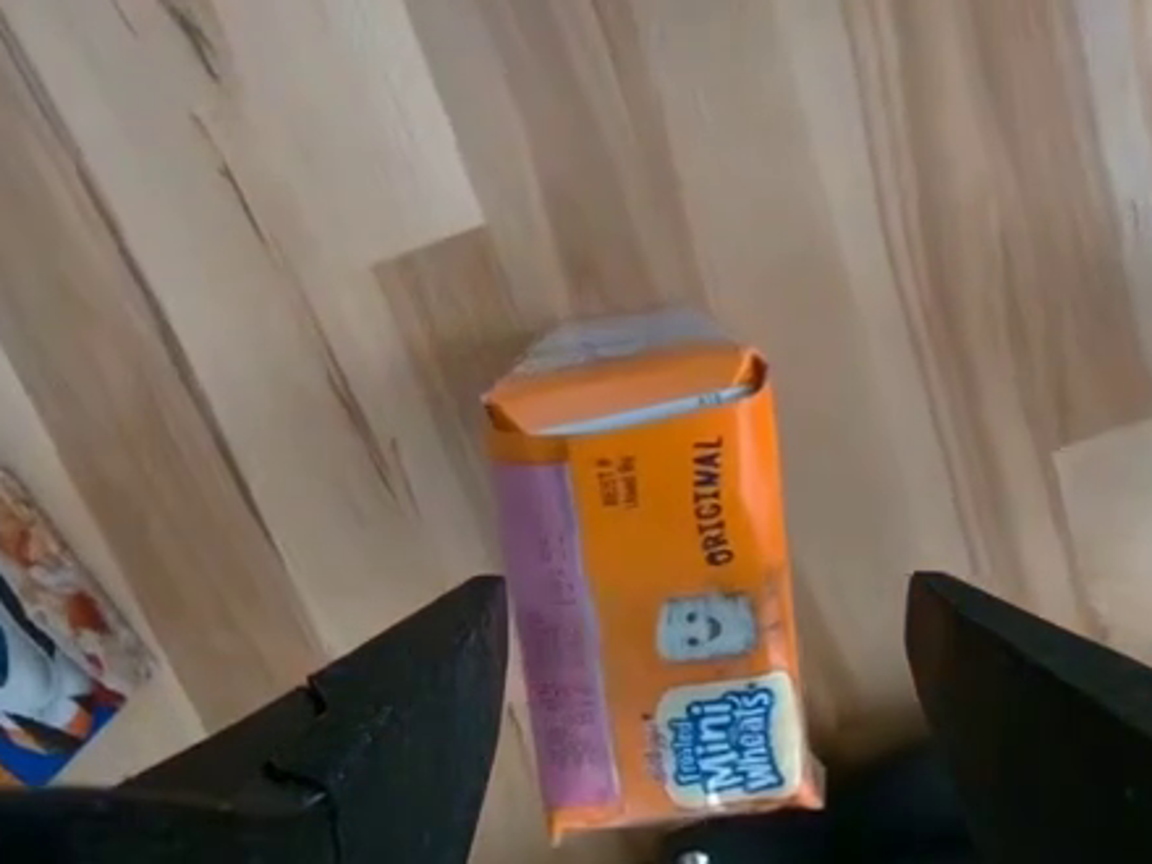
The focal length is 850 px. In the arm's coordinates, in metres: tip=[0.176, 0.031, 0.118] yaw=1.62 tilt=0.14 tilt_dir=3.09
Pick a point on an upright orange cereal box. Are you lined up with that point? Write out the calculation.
Upright orange cereal box: at (648, 606)
Going straight down, the gripper lands at: (712, 581)
Gap right in the image ≈ -0.008 m
Gap up in the image ≈ -0.004 m
Image right, in the arm's axes = (cos(yaw), sin(yaw)) = (cos(1.62), sin(1.62)) = (-0.049, 0.999)
Image up, in the arm's axes = (-sin(yaw), cos(yaw)) = (-0.999, -0.049)
Move = gap right * image right + gap up * image up = -0.008 * (-0.049, 0.999) + (-0.004) * (-0.999, -0.049) = (0.004, -0.008) m
New position = tip + move = (0.176, 0.031) + (0.004, -0.008) = (0.180, 0.023) m
Distance to move = sqrt(0.004^2 + (-0.008)^2) = 0.009 m
Lined up (within 0.02 m)? 0.009 < 0.02, so yes
